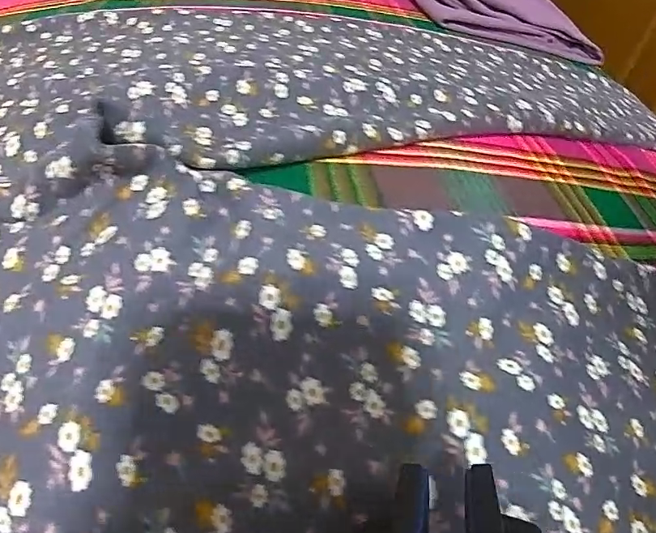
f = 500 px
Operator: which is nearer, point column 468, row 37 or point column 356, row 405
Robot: Point column 356, row 405
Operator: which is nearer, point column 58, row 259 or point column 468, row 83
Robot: Point column 58, row 259
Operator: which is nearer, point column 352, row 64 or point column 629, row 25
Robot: Point column 352, row 64
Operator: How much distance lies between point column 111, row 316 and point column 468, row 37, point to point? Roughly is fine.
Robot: Around 434 mm
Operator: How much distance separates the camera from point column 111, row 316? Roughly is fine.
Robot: Around 149 mm
